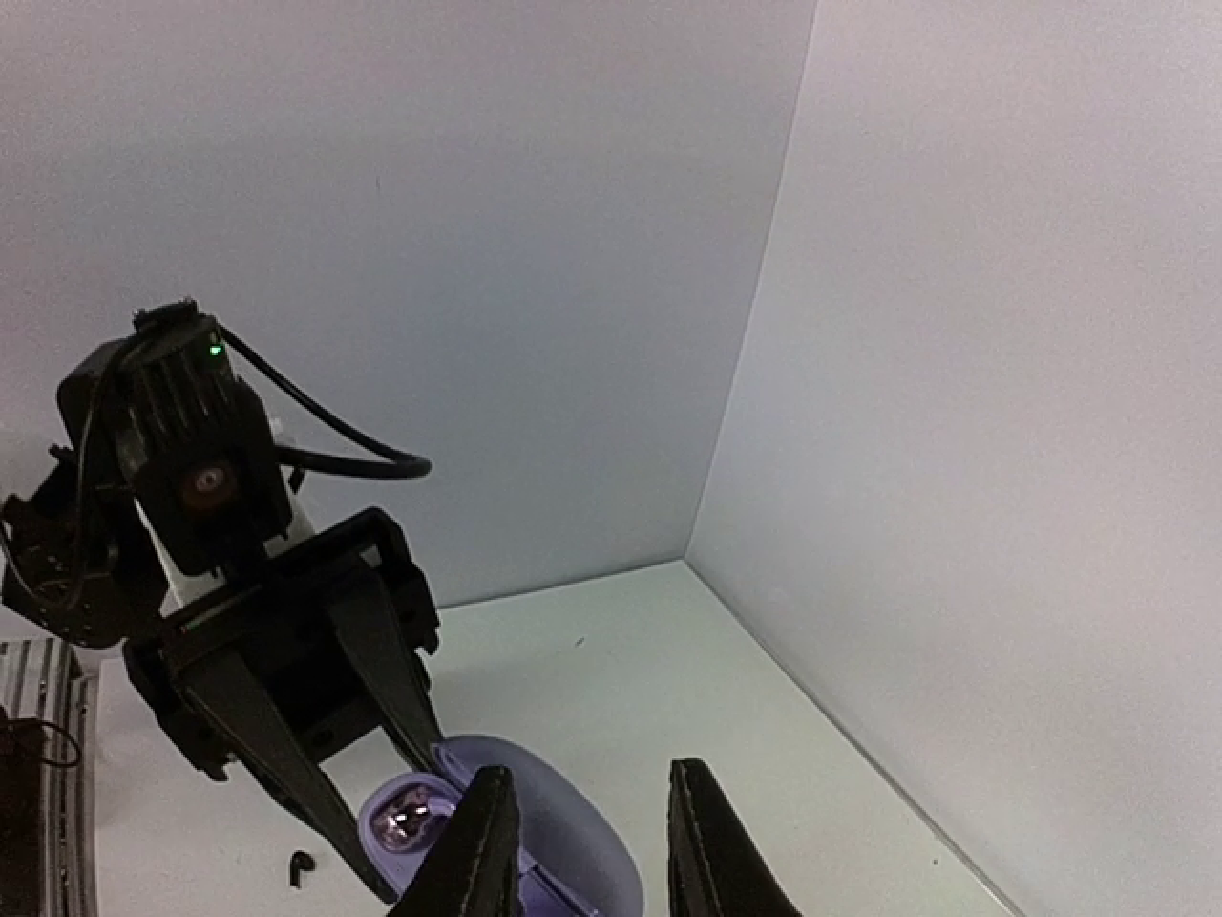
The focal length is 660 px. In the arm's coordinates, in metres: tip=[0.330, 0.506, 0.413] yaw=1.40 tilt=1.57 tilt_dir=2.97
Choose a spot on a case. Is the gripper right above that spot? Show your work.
Case: pixel (554, 851)
Going straight down, the gripper lands at: (562, 892)
Gap right in the image ~ -0.002 m
Gap up in the image ~ 0.009 m
Image right, in the arm's axes = (cos(yaw), sin(yaw)) = (cos(1.40), sin(1.40)) = (0.170, 0.985)
Image up, in the arm's axes = (-sin(yaw), cos(yaw)) = (-0.985, 0.170)
Move = gap right * image right + gap up * image up = -0.002 * (0.170, 0.985) + 0.009 * (-0.985, 0.170) = (-0.009, 0.000) m
New position = tip + move = (0.330, 0.506) + (-0.009, 0.000) = (0.321, 0.506) m
Distance to move = sqrt((-0.009)**2 + 0.000**2) = 0.009 m
Lined up (within 0.02 m)? 0.009 < 0.02, so yes
